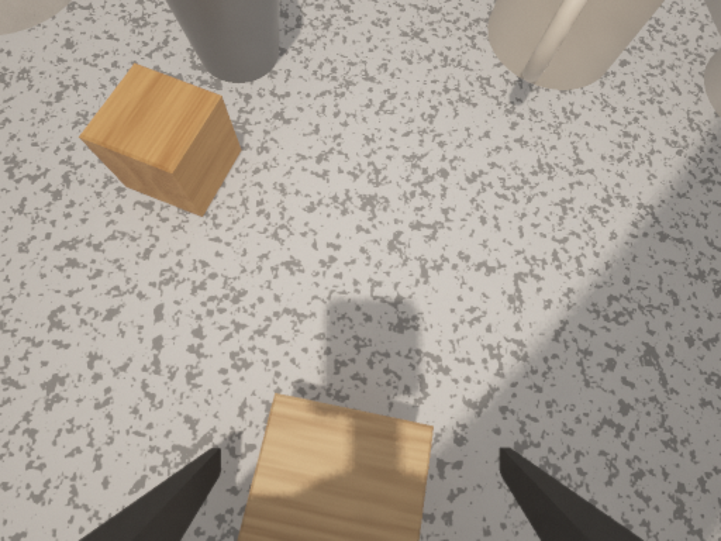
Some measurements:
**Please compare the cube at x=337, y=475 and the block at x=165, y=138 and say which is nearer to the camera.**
the cube

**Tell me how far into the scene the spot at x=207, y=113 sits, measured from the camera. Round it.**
0.18 meters

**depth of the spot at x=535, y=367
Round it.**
0.20 meters

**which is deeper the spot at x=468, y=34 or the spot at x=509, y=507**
the spot at x=468, y=34

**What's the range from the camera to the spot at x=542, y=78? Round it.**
0.25 meters

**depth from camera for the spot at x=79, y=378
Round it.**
0.19 meters

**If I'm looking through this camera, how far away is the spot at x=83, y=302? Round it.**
0.20 meters

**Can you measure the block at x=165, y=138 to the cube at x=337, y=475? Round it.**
0.15 meters

